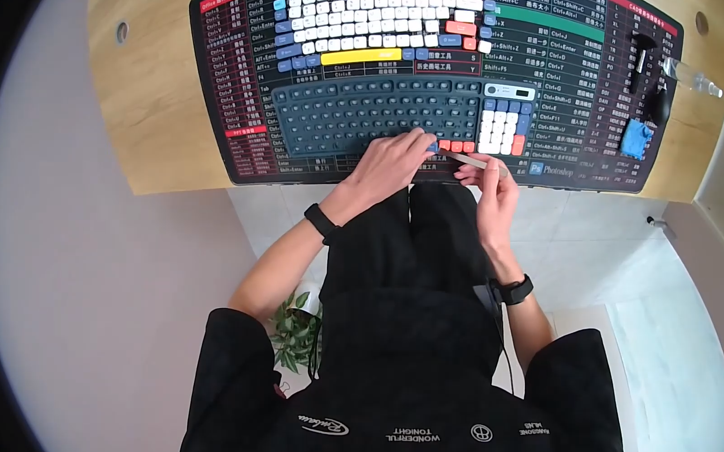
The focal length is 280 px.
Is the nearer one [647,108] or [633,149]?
[647,108]

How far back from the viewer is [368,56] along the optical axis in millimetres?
334

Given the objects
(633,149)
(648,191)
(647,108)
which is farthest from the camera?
(648,191)

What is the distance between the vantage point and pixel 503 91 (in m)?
0.315

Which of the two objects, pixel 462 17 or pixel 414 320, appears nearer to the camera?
pixel 462 17

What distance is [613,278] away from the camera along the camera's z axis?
1.428m

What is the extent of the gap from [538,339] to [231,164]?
63.9cm

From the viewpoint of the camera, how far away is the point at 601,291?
1.553 meters

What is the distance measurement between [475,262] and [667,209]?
1665 millimetres

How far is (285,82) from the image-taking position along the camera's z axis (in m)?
0.383

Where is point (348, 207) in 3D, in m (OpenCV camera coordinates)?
(-0.019, -0.026, 0.395)

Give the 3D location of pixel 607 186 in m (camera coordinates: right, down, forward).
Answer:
(0.486, -0.081, 0.388)

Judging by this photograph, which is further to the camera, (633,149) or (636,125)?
(633,149)

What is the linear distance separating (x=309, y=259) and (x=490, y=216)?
0.260m

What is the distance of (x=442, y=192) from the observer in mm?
675

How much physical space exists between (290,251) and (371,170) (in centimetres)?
15.9

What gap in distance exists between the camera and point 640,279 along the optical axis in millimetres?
1263

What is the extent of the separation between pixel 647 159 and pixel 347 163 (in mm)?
603

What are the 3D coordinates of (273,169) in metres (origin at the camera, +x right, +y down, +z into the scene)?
(-0.171, -0.107, 0.506)

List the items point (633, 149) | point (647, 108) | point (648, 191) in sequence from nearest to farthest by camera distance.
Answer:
point (647, 108)
point (633, 149)
point (648, 191)

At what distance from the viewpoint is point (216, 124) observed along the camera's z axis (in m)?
0.452

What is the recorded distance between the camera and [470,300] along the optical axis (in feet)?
1.516

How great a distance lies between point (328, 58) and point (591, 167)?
49.2 cm
